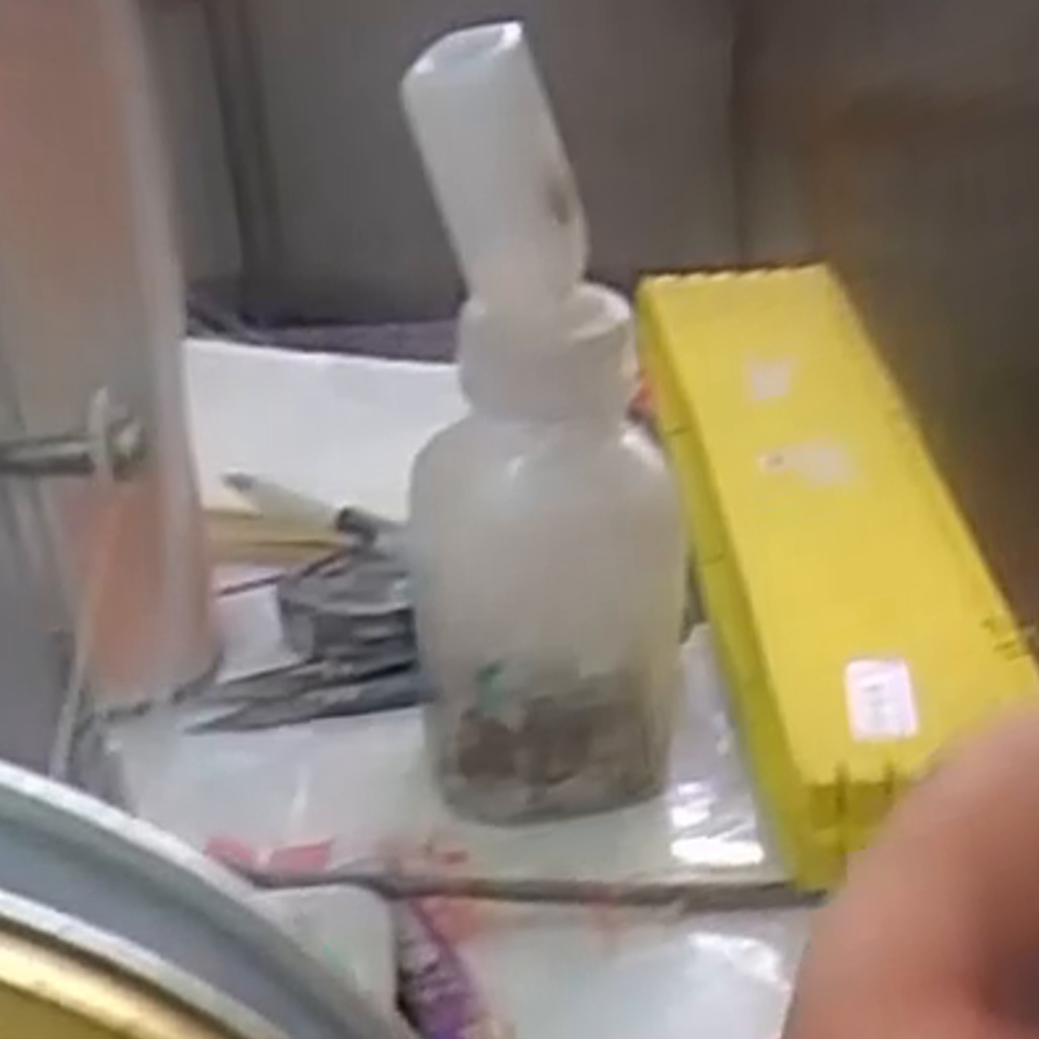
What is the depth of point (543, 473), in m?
0.392
